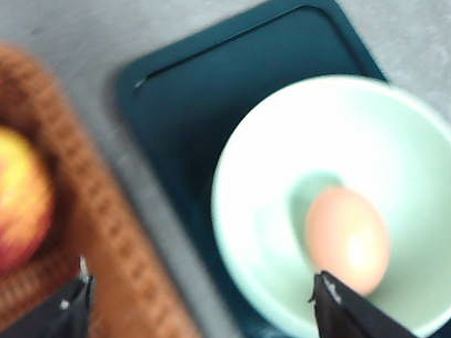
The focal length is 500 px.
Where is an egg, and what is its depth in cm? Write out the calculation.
Position in the image: (346, 229)
Edges: (307, 213), (388, 260)
Apparent size = √((388 − 307)² + (260 − 213)²) = 94 px
True size ≈ 5.2 cm
Depth = focal length × true size / apparent size = 500 × 5.2 / 94 = 27.7 cm
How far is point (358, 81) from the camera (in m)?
0.28
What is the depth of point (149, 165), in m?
0.31
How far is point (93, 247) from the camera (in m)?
0.24
